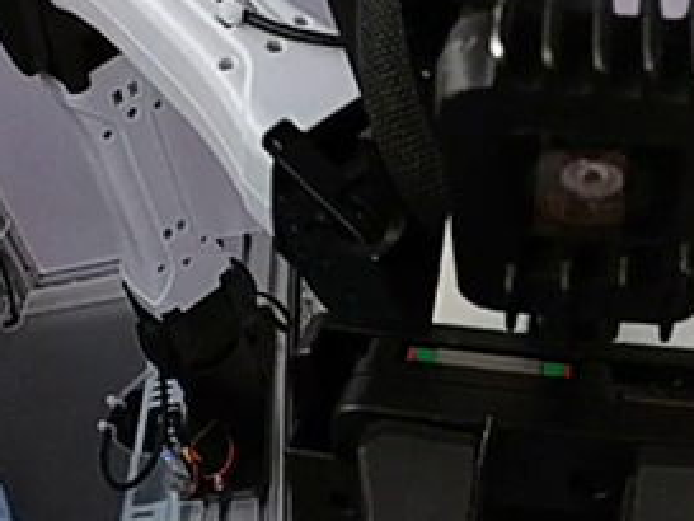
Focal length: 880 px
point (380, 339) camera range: 0.163 m
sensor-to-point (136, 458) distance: 0.681 m
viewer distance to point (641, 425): 0.141 m
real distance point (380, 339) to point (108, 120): 0.334 m
